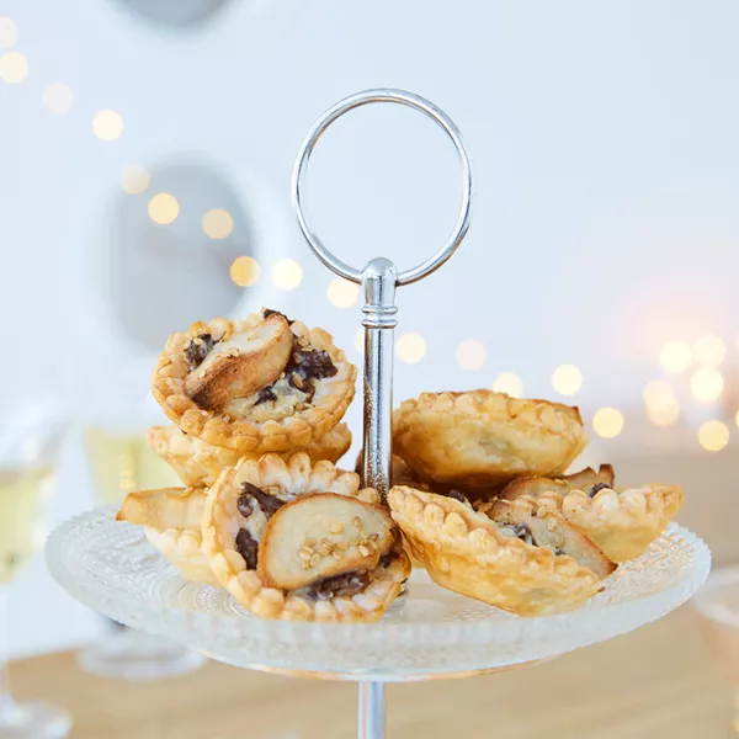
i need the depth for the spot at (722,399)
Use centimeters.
125.5 centimeters

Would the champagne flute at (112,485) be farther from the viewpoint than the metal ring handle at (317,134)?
Yes

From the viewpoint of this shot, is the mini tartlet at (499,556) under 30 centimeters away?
No

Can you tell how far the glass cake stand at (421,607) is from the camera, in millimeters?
473 millimeters

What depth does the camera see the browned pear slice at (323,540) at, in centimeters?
43.7 centimeters

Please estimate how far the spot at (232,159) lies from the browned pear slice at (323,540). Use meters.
0.615 meters

